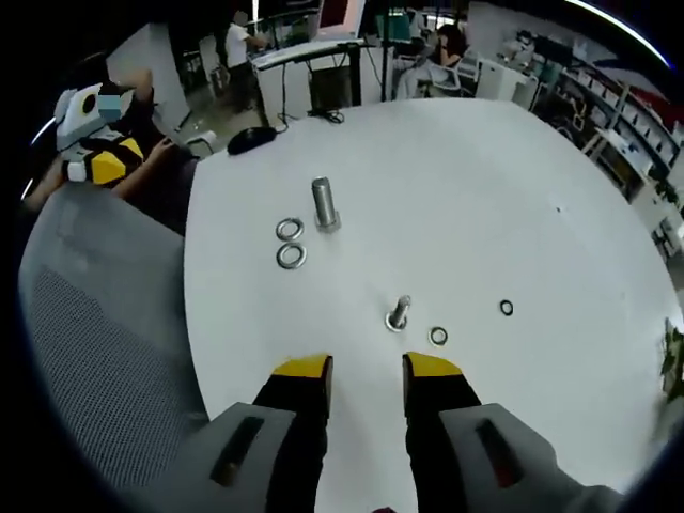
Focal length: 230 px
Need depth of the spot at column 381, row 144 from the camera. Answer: Around 37.6 cm.
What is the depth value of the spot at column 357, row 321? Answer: Around 21.0 cm.
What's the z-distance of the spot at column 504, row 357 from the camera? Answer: Around 17.8 cm.
